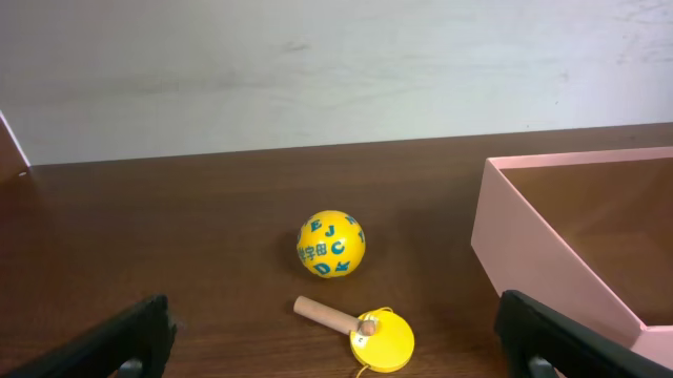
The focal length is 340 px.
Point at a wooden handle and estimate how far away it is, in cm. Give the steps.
Pixel: (344, 323)
Endpoints: (294, 303), (358, 329)
Apparent size = √((358 − 294)² + (329 − 303)²) = 69 px
Actual size ≈ 5.8 cm
Distance = focal length × actual size ÷ apparent size = 340 × 5.8 ÷ 69 = 28.6 cm
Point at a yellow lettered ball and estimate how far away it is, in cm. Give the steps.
Pixel: (330, 240)
Endpoints: (298, 249), (364, 238)
Apparent size = √((364 − 298)² + (249 − 238)²) = 67 px
Actual size ≈ 6.5 cm
Distance = focal length × actual size ÷ apparent size = 340 × 6.5 ÷ 67 = 33.0 cm
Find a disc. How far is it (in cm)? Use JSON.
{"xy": [382, 350], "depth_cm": 25.6}
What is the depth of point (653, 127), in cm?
61.4
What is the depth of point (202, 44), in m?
0.53
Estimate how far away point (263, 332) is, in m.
0.29
